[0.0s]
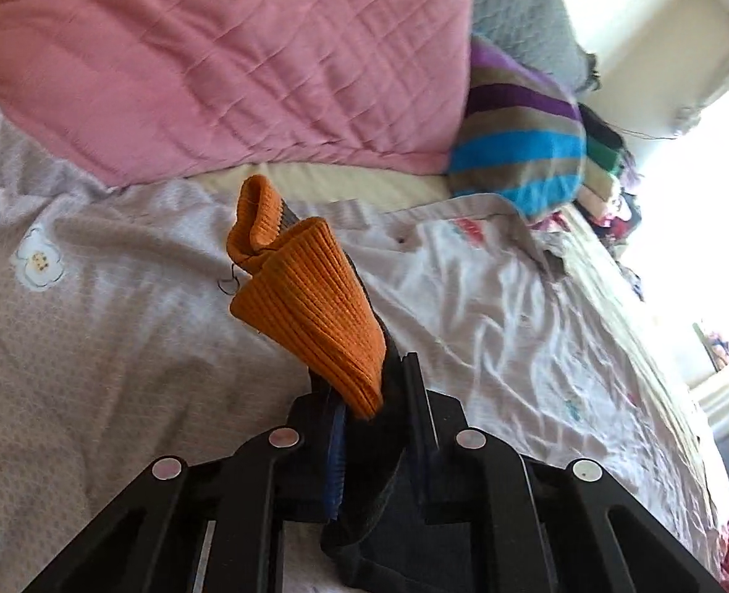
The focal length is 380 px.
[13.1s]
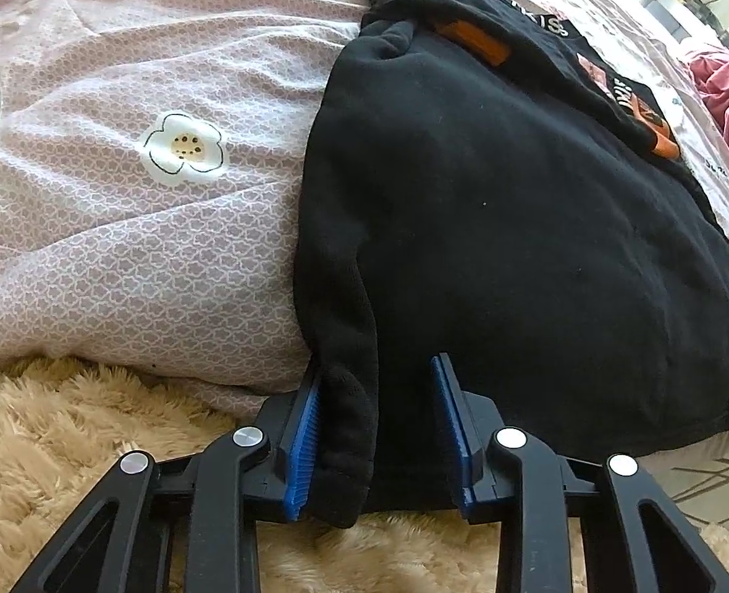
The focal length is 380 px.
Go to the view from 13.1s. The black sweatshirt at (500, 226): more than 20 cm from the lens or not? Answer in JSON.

{"value": false}

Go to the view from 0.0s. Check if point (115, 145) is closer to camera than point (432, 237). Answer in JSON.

{"value": true}

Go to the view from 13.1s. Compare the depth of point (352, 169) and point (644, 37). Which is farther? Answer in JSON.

{"value": "point (644, 37)"}

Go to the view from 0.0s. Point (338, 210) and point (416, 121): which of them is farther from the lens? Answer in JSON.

{"value": "point (416, 121)"}

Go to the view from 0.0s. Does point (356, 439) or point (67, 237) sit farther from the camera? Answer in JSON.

{"value": "point (67, 237)"}

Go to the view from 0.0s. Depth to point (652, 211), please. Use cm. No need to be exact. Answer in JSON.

{"value_cm": 212}

